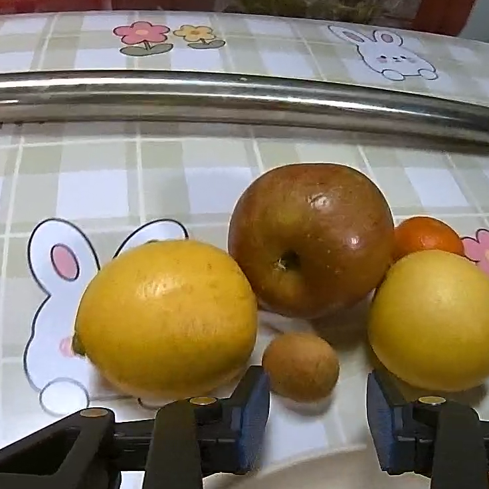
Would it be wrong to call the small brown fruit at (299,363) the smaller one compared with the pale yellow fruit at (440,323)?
no
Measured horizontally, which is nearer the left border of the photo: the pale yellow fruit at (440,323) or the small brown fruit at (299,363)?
the small brown fruit
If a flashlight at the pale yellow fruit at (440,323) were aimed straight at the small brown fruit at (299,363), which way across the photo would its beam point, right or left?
left
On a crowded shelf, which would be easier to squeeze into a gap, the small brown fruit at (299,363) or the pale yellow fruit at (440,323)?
the small brown fruit
